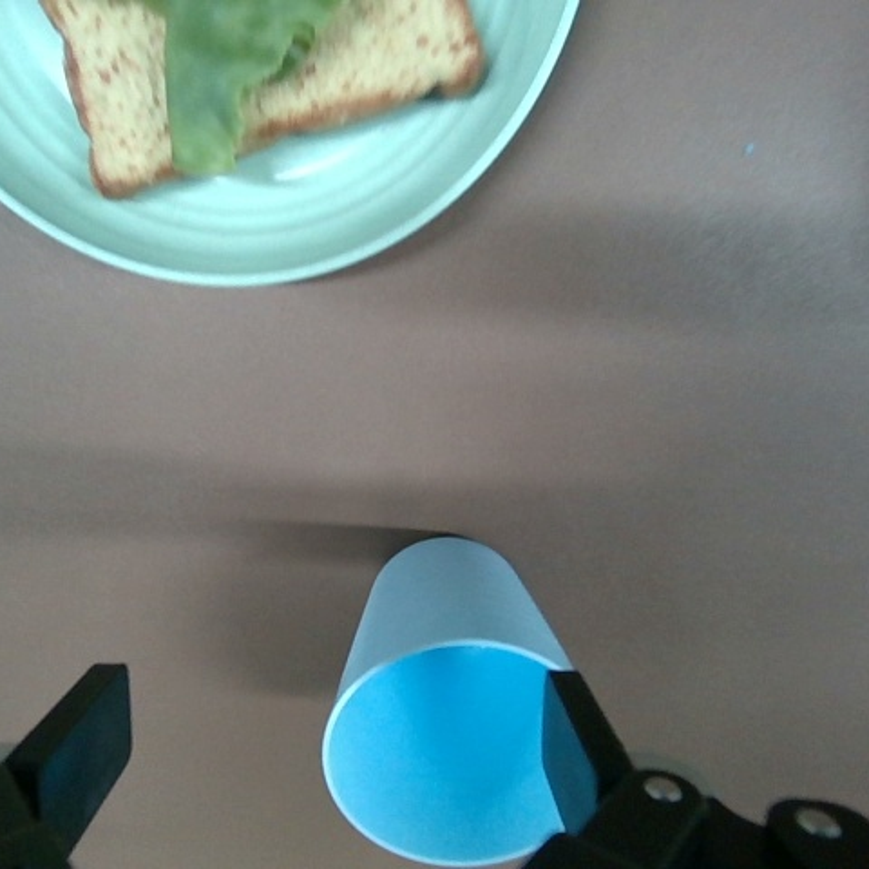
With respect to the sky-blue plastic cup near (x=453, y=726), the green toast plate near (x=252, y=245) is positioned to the left in the frame.
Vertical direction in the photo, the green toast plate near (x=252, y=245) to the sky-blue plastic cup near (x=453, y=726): down.
